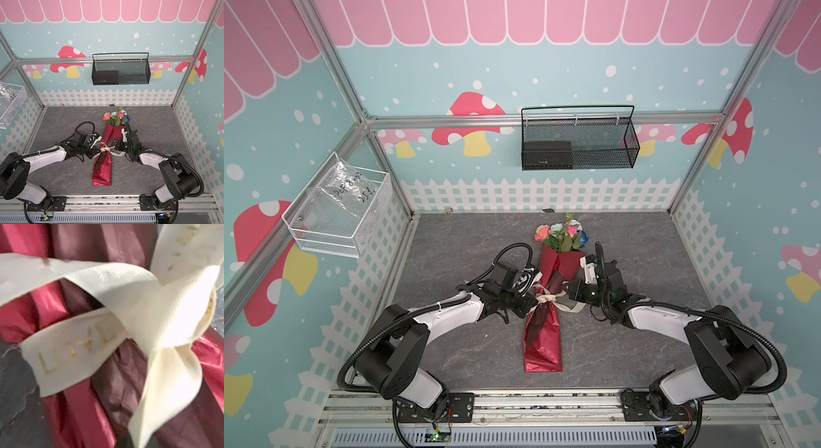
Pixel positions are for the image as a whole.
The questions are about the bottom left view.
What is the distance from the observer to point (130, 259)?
0.12 m

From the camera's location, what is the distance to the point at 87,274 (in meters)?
0.11

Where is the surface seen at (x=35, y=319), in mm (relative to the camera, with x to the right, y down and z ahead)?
(-30, -7, 125)

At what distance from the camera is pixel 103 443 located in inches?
5.01

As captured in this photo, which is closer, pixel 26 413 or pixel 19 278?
pixel 19 278

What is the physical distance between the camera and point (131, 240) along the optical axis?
11.6 centimetres

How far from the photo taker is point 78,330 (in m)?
0.12

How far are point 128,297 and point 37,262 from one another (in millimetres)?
35

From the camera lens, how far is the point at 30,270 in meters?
0.11

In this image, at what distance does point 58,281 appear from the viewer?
4.74 inches

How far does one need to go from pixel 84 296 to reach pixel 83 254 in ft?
0.05

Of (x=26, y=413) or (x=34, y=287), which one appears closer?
(x=34, y=287)

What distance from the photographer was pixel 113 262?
11.5 cm

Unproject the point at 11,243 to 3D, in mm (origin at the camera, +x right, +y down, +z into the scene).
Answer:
(-37, -33, 114)

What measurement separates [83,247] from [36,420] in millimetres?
88

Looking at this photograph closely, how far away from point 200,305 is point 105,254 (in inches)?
1.57
